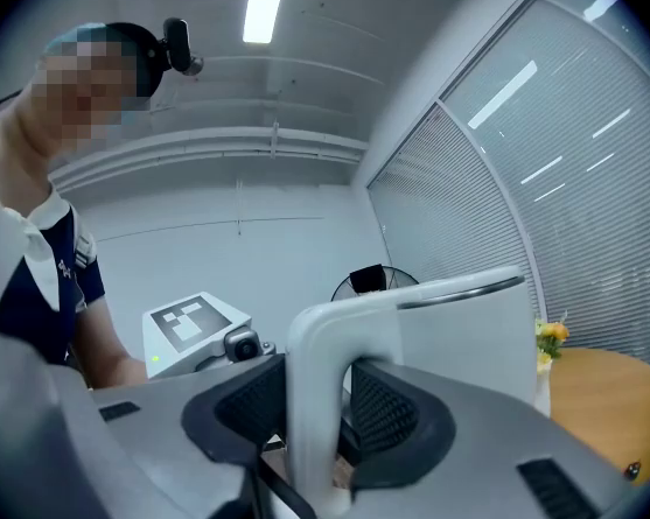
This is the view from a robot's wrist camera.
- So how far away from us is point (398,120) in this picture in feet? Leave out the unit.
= 4
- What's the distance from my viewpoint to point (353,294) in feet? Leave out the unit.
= 4
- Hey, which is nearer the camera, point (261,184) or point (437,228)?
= point (437,228)
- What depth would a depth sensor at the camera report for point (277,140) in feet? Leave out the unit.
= 4
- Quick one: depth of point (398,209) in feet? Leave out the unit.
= 5
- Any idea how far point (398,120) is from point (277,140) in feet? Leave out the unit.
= 3
